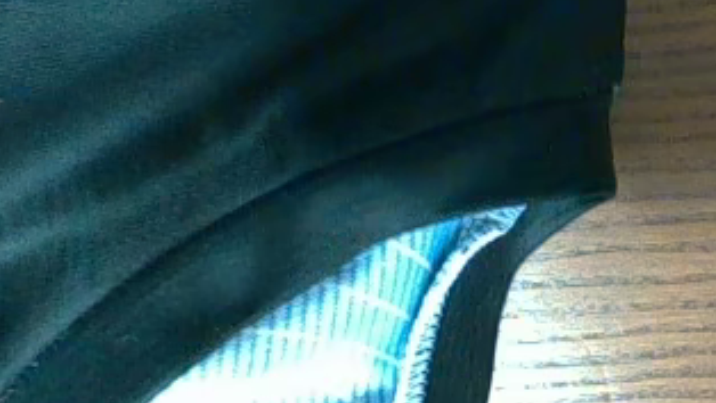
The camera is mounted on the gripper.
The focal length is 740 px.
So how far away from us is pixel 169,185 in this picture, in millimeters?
129 mm.

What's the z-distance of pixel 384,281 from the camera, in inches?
5 in.

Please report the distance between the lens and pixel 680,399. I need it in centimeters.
14 cm.

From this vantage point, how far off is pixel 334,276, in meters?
0.12 m.

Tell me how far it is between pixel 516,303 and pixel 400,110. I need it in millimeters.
46 mm.

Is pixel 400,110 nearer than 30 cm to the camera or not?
Yep.

